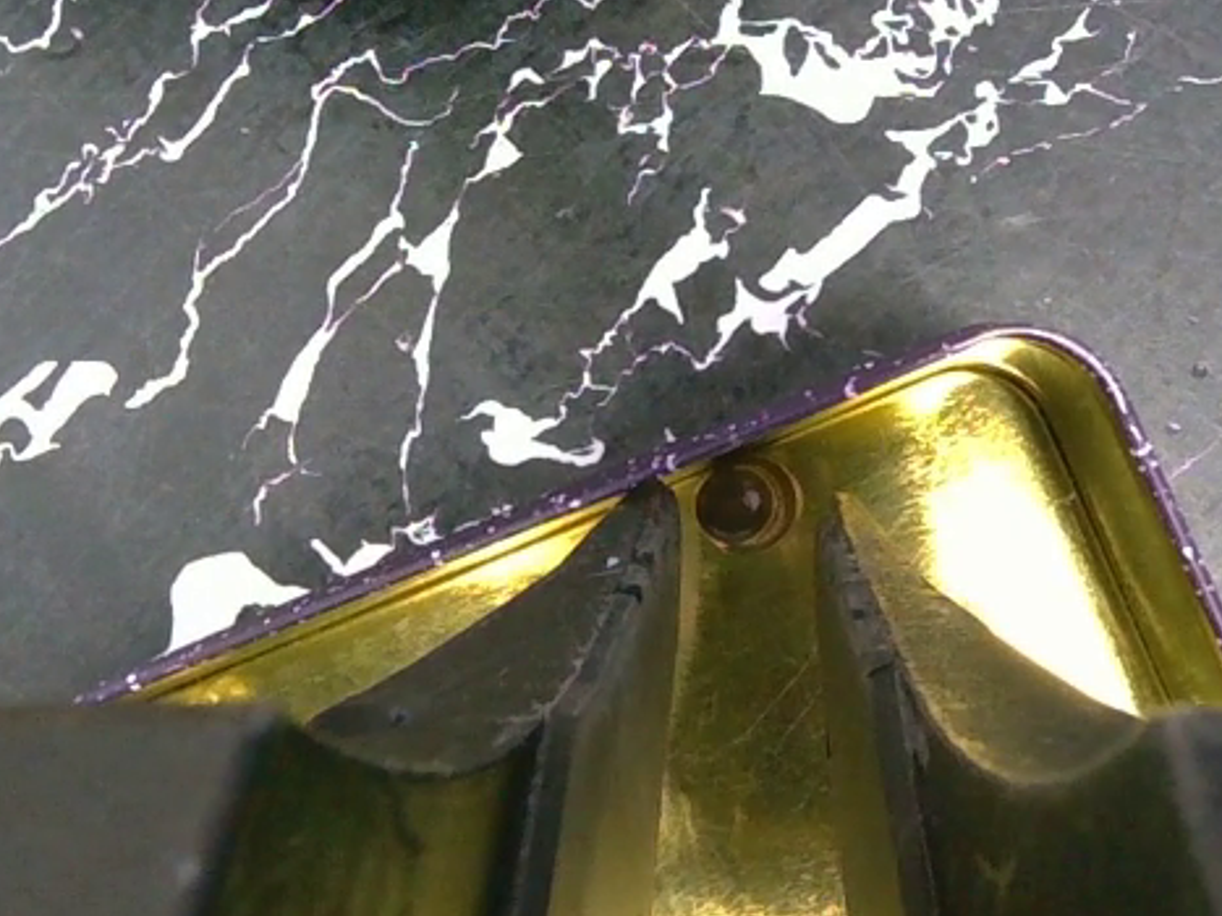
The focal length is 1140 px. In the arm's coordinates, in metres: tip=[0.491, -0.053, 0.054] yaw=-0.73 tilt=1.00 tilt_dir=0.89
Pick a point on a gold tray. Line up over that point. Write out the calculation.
Gold tray: at (977, 448)
Going straight down, the gripper lands at: (758, 517)
Error right in the picture ≈ 0.035 m
Error up in the picture ≈ 0.011 m
Picture right, in the arm's axes = (cos(yaw), sin(yaw)) = (cos(-0.73), sin(-0.73)) = (0.745, -0.667)
Picture up, in the arm's axes = (-sin(yaw), cos(yaw)) = (0.667, 0.745)
Move = error right × picture right + error up × picture up = 0.035 × (0.745, -0.667) + 0.011 × (0.667, 0.745) = (0.033, -0.015) m
Target = tip + move = (0.491, -0.053) + (0.033, -0.015) = (0.524, -0.068) m
Length of the move = √(0.033² + (-0.015)²) = 0.036 m
Already lined up (within 0.02 m)? 0.036 ≥ 0.02, so no
